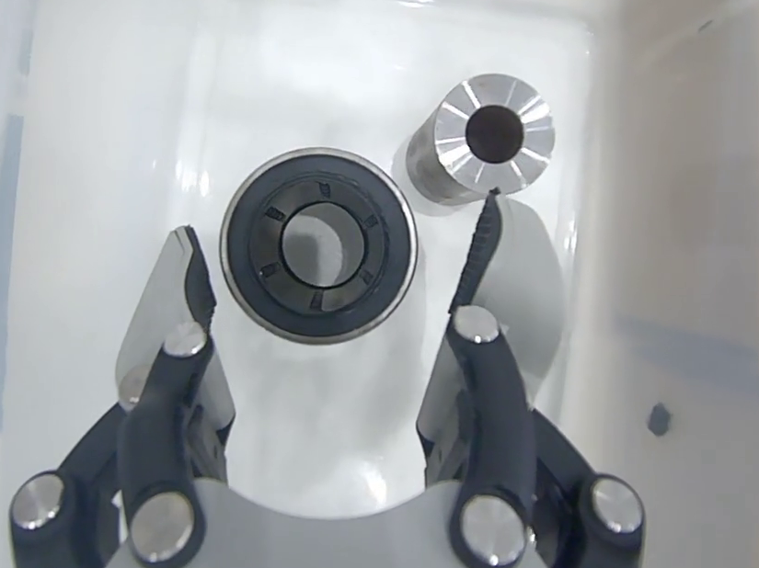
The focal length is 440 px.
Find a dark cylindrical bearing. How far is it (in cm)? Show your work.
Location: (319, 232)
Endpoints: (221, 245), (416, 245)
Size in pixels = 416 - 221 = 195 px
Physical size ≈ 5.0 cm
Depth = focal length * physical size / size in pixels = 440 * 5.0 / 195 = 11.3 cm
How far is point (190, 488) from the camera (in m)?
0.061
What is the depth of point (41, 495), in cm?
6.5
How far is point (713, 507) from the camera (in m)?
0.107
